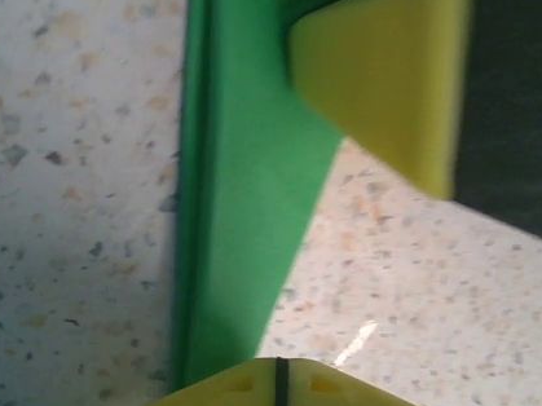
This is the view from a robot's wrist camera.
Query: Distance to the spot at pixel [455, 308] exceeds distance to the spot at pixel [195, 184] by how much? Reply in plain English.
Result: Depth difference is 5.8 cm.
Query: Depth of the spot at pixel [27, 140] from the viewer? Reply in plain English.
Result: Roughly 7.6 cm from the viewpoint.
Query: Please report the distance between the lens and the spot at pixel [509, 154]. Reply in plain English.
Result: Roughly 7.4 cm from the viewpoint.
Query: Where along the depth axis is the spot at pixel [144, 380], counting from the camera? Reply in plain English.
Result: Around 9.3 cm.
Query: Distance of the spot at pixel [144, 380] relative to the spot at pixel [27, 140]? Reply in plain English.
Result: Just about 4.8 cm.
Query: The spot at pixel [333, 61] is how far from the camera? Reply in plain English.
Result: Roughly 8.9 cm.
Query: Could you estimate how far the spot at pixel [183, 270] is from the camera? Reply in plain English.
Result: The camera is 9.4 cm from the spot at pixel [183, 270].
